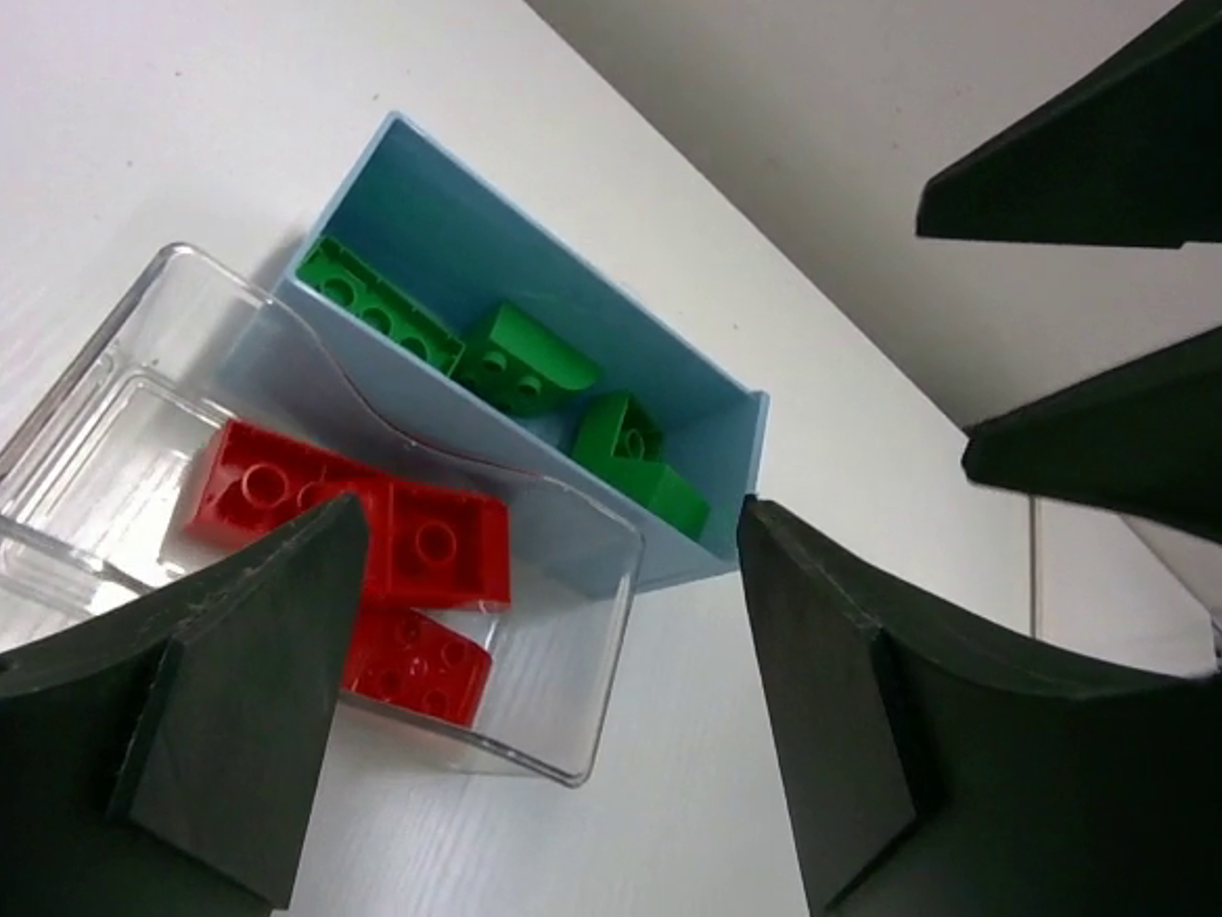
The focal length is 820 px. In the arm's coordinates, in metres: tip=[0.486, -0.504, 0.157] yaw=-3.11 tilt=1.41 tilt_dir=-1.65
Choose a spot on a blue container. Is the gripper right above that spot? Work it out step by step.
Blue container: at (406, 210)
Going straight down, the gripper lands at: (306, 656)
Error right in the image ≈ -0.004 m
Error up in the image ≈ 0.137 m
Image right, in the arm's axes = (cos(yaw), sin(yaw)) = (cos(-3.11), sin(-3.11)) = (-1.000, -0.032)
Image up, in the arm's axes = (-sin(yaw), cos(yaw)) = (0.032, -1.000)
Move = error right × image right + error up × image up = -0.004 × (-1.000, -0.032) + 0.137 × (0.032, -1.000) = (0.008, -0.137) m
Goal = tip + move = (0.486, -0.504) + (0.008, -0.137) = (0.494, -0.641) m
Distance to move = √(0.008² + (-0.137)²) = 0.137 m
Lined up (within 0.02 m)? 0.137 ≥ 0.02, so no
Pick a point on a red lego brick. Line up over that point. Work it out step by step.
Red lego brick: at (413, 664)
Going straight down, the gripper lands at: (306, 656)
Error right in the image ≈ 0.025 m
Error up in the image ≈ -0.004 m
Image right, in the arm's axes = (cos(yaw), sin(yaw)) = (cos(-3.11), sin(-3.11)) = (-1.000, -0.032)
Image up, in the arm's axes = (-sin(yaw), cos(yaw)) = (0.032, -1.000)
Move = error right × image right + error up × image up = 0.025 × (-1.000, -0.032) + (-0.004) × (0.032, -1.000) = (-0.025, 0.003) m
Goal = tip + move = (0.486, -0.504) + (-0.025, 0.003) = (0.461, -0.501) m
Distance to move = √((-0.025)² + 0.003²) = 0.025 m
Lined up already (within 0.02 m)? 0.025 ≥ 0.02, so no
